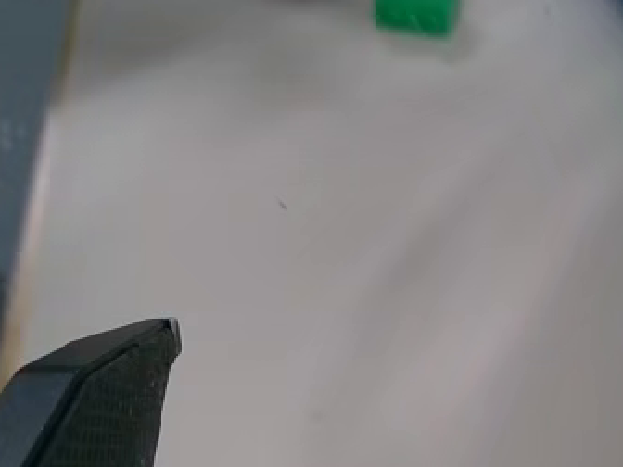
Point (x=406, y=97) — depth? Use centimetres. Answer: I'd estimate 27.7 centimetres.
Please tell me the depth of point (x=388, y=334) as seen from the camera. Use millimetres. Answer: 210 millimetres or so.
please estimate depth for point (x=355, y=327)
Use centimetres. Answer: Estimated at 21.2 centimetres.
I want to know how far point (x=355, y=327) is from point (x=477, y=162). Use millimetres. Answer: About 83 millimetres.
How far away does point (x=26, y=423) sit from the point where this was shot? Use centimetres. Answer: 6.9 centimetres or so.
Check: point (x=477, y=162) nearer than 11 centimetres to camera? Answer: Nope.
